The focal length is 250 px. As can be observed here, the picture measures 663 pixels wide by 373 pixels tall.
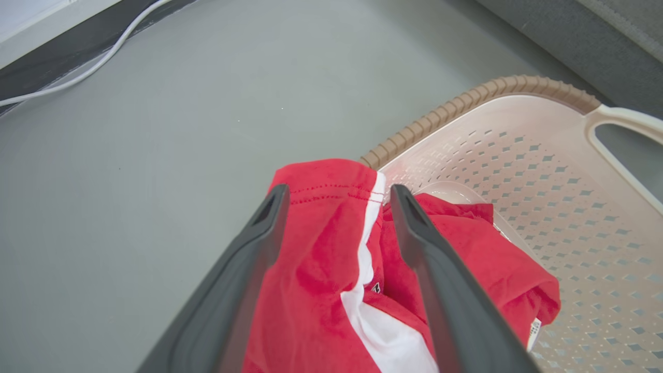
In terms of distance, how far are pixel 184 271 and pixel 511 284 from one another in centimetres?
25.9

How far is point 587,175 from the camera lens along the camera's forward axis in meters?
0.175

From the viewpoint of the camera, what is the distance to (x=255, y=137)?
0.298 metres

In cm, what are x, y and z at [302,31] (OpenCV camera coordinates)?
(-4.1, -20.4, 35.2)

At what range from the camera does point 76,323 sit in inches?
7.98

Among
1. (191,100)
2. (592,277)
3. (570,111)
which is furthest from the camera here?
(191,100)

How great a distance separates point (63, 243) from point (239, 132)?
7.77 inches

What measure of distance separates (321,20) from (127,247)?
0.362 metres

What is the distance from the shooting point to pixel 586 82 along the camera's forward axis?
0.332 meters

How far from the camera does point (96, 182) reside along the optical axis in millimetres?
250

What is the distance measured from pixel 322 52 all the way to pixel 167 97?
204mm

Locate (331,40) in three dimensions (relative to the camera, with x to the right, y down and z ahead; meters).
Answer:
(0.000, -0.189, 0.348)

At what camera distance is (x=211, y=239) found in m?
0.243

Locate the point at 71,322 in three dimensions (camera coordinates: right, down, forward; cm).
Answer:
(-22.3, 12.4, 20.2)

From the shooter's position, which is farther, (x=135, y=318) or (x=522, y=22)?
(x=522, y=22)

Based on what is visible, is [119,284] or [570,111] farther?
[119,284]

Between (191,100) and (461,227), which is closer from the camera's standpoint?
(461,227)

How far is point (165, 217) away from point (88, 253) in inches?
2.89

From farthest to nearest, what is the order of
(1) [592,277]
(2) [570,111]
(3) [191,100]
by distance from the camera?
(3) [191,100]
(1) [592,277]
(2) [570,111]

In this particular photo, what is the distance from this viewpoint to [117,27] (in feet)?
1.071

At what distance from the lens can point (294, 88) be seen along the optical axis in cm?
32.7

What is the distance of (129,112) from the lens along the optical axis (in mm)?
282

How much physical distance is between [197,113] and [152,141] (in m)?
0.057
